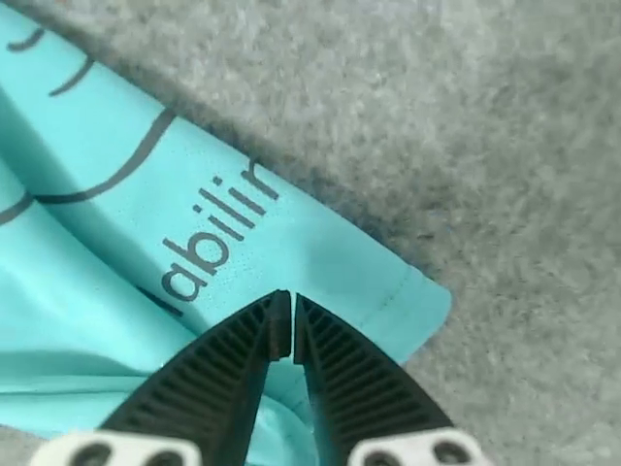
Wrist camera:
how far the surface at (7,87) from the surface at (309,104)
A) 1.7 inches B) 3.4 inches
B
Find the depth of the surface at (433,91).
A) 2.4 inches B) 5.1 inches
B
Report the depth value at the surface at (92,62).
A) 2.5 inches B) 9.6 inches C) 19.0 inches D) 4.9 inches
D
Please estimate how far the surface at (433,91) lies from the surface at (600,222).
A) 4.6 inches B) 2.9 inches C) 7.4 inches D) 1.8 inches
B
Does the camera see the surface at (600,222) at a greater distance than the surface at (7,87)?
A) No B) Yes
B
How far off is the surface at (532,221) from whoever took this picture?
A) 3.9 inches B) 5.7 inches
B
